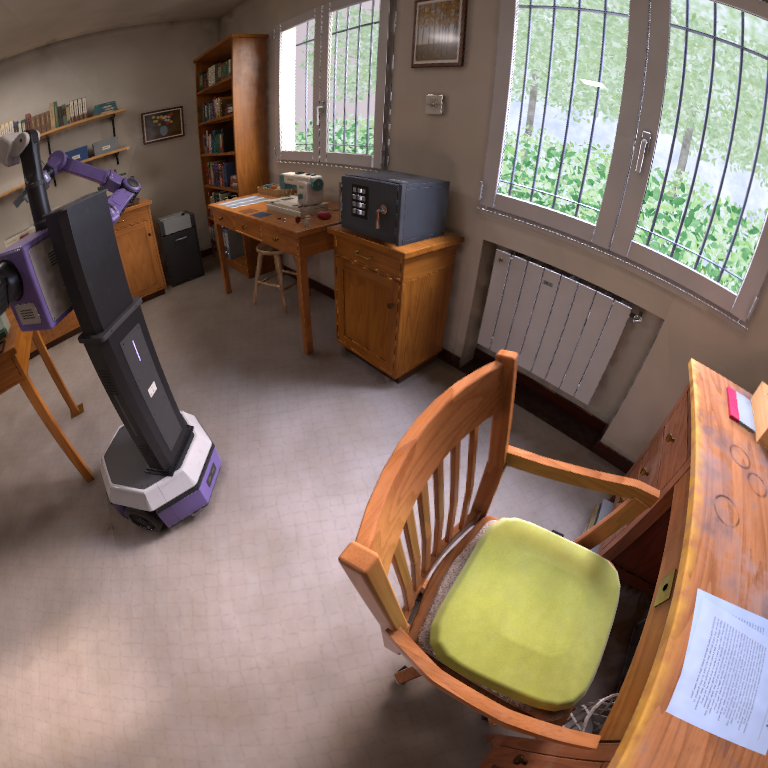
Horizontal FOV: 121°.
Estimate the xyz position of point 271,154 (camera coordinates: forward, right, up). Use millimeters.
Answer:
(2414, -901, 1839)

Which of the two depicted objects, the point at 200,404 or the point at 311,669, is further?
the point at 200,404

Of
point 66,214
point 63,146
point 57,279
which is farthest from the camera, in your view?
point 63,146

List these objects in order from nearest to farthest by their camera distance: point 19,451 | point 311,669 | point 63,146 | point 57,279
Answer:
point 57,279 → point 311,669 → point 19,451 → point 63,146

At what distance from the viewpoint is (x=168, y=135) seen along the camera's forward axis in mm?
2415

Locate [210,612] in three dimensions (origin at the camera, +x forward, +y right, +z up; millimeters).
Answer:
(979, -597, -786)

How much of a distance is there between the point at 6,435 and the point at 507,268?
10.239 feet

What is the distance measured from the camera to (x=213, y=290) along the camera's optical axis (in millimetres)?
2784

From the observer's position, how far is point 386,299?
1649mm

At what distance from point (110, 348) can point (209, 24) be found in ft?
11.891

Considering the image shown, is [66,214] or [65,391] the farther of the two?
[65,391]

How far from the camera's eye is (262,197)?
7.591 feet

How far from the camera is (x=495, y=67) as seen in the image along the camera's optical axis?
106.6 centimetres

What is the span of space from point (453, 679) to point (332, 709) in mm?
708

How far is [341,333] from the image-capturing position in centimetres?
203.5

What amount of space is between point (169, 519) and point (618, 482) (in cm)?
143.3

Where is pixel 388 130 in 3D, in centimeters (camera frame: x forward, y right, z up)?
(161.2, 2.4, 135.2)

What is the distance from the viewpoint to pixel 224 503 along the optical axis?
1.329m

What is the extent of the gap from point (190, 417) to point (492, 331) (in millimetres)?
1510

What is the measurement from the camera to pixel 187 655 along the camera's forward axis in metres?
0.842

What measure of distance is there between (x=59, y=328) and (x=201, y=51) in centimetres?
284.1

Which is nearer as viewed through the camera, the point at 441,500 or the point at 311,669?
the point at 441,500

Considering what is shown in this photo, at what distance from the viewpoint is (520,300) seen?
5.312 feet
